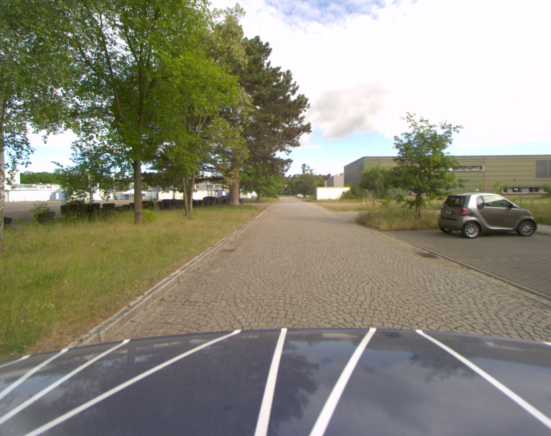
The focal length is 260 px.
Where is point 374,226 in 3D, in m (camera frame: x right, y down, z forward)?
(4.71, 0.41, 12.37)

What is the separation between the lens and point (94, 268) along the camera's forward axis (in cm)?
528

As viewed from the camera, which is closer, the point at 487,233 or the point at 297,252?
the point at 297,252

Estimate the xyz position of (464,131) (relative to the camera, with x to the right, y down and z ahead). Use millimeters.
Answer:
(8617, -3942, 11345)

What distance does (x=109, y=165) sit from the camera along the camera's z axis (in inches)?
392

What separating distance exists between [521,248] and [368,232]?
5160 millimetres

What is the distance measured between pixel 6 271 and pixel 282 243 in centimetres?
667

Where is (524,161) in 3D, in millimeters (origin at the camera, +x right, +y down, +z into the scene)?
(60010, -13549, 60167)

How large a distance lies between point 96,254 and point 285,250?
188 inches

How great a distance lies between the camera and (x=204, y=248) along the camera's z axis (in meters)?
7.79

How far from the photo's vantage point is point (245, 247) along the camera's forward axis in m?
8.85

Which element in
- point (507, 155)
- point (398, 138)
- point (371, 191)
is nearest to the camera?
point (398, 138)

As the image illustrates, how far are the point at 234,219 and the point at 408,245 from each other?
893 centimetres

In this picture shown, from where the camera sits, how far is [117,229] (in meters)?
9.70

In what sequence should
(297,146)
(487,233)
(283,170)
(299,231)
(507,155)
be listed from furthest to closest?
(507,155) > (283,170) > (297,146) > (299,231) > (487,233)

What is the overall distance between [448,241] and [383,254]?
3.48m

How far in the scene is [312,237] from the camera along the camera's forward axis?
33.9 ft

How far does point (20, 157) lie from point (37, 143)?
1.88 meters

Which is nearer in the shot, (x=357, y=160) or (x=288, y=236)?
(x=288, y=236)

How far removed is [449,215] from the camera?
30.9 ft

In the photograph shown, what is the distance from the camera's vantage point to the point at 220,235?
1005cm

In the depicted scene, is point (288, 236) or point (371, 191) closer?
point (288, 236)

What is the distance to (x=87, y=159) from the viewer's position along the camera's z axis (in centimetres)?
1200
